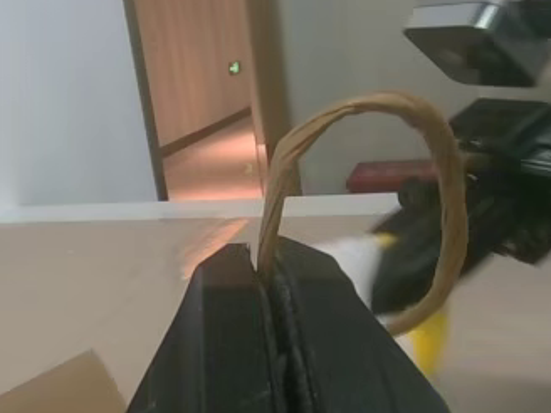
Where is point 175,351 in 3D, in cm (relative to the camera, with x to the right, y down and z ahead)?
(-1.1, 1.6, 7.1)

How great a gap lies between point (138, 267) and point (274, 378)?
60.1 cm

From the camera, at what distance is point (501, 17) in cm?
21.8

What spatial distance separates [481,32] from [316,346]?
17.4 cm

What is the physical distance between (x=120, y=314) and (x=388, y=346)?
1.616ft

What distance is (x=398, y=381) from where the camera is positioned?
0.067m

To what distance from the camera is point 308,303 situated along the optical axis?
0.075 meters

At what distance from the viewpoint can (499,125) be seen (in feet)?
0.841

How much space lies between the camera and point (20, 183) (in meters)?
0.965

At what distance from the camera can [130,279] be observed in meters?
0.620

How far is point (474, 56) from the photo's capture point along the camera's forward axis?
234 mm

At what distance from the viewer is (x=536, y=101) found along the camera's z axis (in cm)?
25.7

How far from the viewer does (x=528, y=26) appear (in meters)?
0.226

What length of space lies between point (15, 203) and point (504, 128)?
2.766 feet

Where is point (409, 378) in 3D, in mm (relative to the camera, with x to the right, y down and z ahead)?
(13, 17, 68)

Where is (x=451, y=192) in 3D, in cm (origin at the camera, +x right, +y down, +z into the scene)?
(2.4, -0.2, 9.5)
